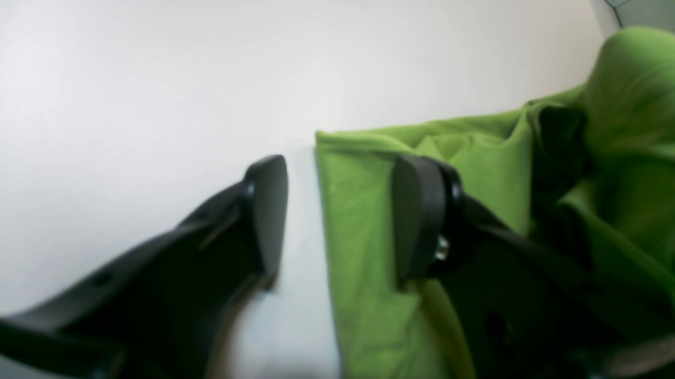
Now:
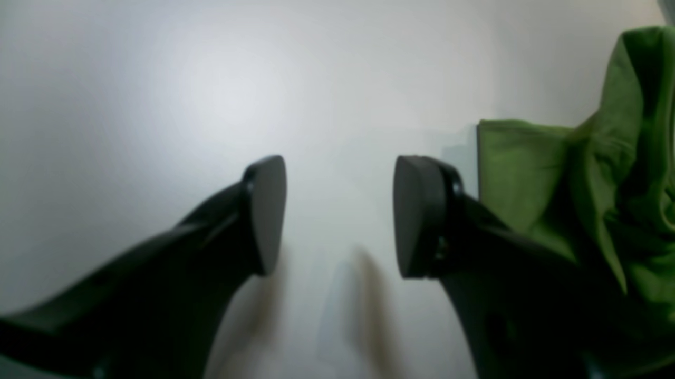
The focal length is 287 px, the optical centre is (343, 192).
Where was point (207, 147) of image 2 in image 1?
out of view
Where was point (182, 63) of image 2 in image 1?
out of view
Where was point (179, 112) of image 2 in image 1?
out of view
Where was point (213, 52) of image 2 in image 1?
out of view
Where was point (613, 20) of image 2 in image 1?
out of view
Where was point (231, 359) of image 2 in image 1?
out of view
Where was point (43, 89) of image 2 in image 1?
out of view
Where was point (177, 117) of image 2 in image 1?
out of view
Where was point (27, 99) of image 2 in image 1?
out of view
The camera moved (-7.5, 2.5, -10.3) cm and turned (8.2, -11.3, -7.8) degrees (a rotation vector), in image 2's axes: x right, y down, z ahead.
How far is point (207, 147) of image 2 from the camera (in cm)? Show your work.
In image 1: out of view, so can't triangulate
Depth by eye ≈ 15.2 cm
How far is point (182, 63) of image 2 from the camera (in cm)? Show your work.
In image 1: out of view, so can't triangulate
Depth by eye ≈ 15.6 cm
